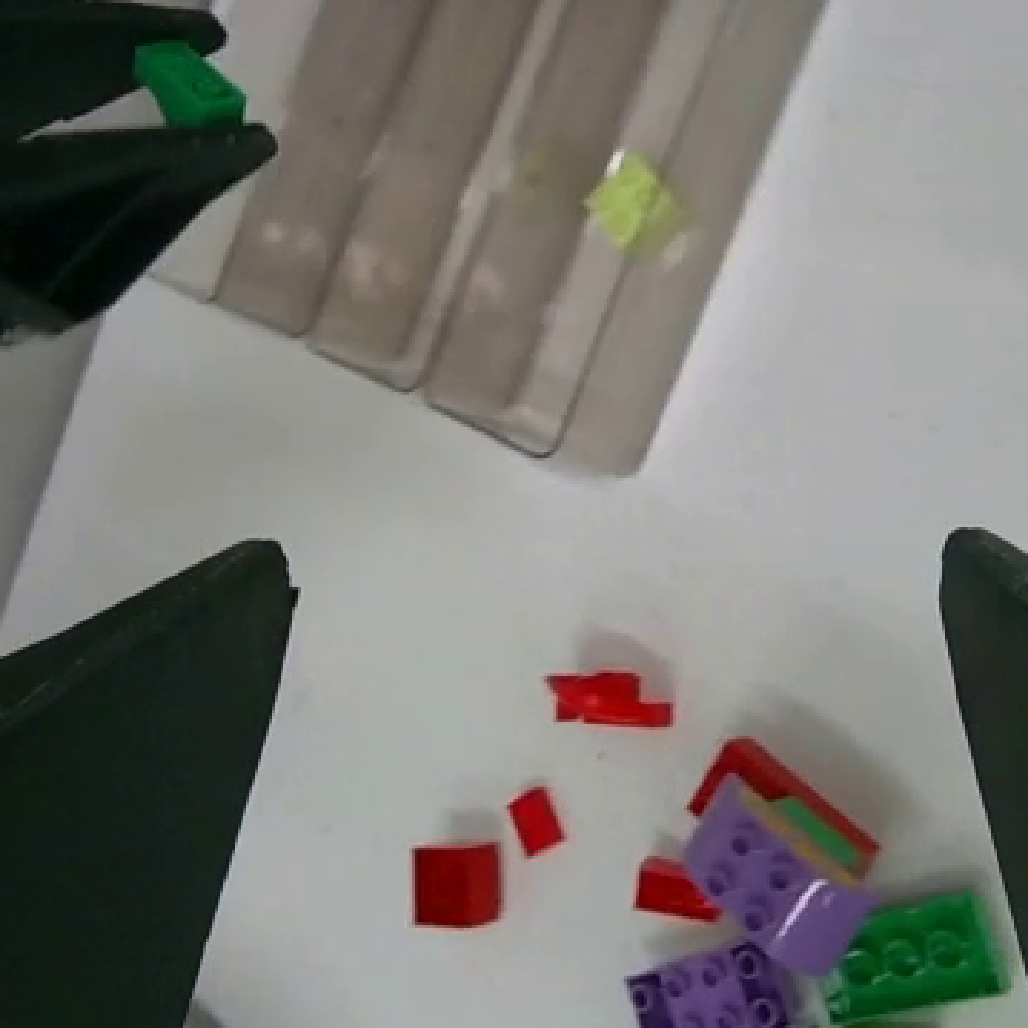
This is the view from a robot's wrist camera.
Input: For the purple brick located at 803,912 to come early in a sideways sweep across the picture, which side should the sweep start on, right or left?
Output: right
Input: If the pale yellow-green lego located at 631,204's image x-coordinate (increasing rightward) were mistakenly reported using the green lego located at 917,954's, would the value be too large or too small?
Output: too large
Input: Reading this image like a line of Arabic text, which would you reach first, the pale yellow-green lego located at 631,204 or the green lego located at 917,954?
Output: the green lego
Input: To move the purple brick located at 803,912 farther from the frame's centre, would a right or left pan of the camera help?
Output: left
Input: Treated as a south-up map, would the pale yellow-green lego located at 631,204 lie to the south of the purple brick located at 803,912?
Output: yes
